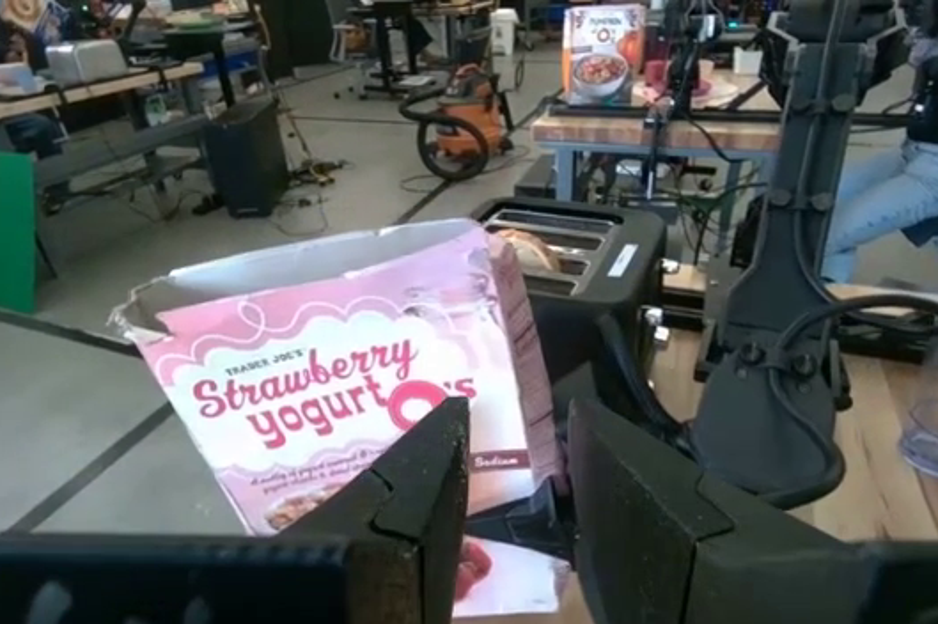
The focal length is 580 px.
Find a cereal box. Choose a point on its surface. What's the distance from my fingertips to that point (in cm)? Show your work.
Where the fingertips would meet: at (526, 424), depth ≈ 11.0 cm
Cereal box: at (601, 46), depth ≈ 175.9 cm
Forward = object depth - fingertip depth = 175.9 - 11.0 = 164.9 cm
Right of the fingertips ≈ 38.5 cm
Down from the fingertips ≈ -87.2 cm
Straight-line distance = sqrt(forward^2 + right^2 + down^2) = sqrt(164.9^2 + 38.5^2 + (-87.2)^2) = 190.5 cm
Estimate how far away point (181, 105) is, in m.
3.747
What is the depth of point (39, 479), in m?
1.756
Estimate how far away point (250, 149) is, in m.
3.527
